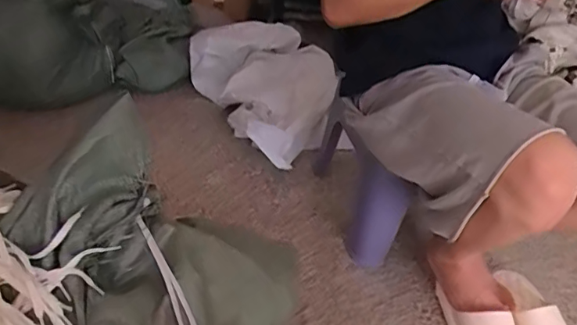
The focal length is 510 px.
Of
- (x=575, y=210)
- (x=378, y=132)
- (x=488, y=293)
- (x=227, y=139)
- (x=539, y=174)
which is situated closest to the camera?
(x=539, y=174)

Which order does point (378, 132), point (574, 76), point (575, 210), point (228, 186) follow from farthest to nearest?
point (574, 76) → point (228, 186) → point (378, 132) → point (575, 210)

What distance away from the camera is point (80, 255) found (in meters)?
0.557

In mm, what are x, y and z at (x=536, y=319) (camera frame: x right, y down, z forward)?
(481, 305, 993)

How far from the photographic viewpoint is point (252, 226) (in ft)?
3.852

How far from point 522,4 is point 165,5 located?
116.8cm

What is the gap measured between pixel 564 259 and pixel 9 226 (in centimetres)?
113.8

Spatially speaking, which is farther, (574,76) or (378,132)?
(574,76)

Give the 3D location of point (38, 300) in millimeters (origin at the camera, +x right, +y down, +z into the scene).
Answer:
(-260, 144, 534)

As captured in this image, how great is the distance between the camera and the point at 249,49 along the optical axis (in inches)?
58.40

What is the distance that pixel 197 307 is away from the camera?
644 millimetres

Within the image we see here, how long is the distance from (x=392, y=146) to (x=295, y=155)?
1.475ft

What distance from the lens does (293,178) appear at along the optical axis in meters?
1.286

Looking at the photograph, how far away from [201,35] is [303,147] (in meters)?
0.444

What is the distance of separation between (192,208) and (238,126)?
260 mm

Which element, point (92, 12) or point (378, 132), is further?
point (92, 12)

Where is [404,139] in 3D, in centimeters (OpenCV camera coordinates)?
(19.9, -4.0, 88.1)

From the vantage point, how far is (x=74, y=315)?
0.548 m

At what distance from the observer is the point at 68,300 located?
0.553 metres

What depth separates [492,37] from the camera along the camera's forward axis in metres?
1.015

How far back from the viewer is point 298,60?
1.546m

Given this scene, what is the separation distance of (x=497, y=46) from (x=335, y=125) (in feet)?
1.386

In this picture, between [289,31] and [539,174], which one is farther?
[289,31]
